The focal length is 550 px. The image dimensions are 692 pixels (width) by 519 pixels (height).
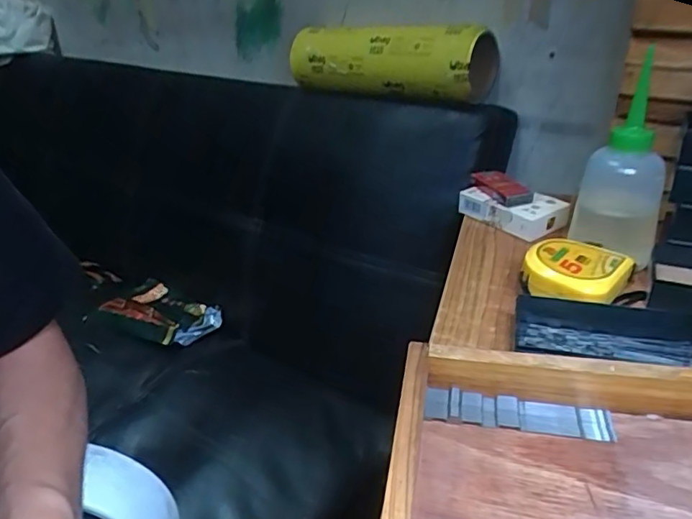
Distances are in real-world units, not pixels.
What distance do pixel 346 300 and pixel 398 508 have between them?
0.698 meters

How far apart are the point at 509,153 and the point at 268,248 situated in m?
0.450

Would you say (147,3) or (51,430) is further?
(147,3)

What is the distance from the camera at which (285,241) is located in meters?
0.972

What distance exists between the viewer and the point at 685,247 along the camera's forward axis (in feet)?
1.446

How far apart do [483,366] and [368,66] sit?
66.4 cm

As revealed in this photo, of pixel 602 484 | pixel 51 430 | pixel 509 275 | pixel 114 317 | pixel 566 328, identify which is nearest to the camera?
pixel 602 484

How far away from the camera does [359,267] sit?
870mm

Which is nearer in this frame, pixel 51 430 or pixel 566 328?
pixel 51 430

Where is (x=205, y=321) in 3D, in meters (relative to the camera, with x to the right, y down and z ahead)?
(-0.259, 0.114, 1.018)

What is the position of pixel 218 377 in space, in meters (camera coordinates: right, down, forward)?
(-0.201, 0.186, 0.871)

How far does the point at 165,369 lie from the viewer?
2.974ft

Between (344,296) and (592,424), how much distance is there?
641 mm

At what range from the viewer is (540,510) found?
0.265 metres

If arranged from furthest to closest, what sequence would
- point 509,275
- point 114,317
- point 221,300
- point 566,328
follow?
1. point 221,300
2. point 114,317
3. point 509,275
4. point 566,328

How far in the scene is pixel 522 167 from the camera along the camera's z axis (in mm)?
806

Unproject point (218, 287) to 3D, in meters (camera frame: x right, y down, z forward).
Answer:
(-0.255, 0.055, 1.106)

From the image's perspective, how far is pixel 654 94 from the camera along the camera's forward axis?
0.482 meters

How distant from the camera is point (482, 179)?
22.53 inches

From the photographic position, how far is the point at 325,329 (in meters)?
0.990

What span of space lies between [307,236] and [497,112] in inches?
14.02

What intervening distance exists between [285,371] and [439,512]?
2.220 feet

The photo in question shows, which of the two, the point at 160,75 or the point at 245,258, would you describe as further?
the point at 160,75
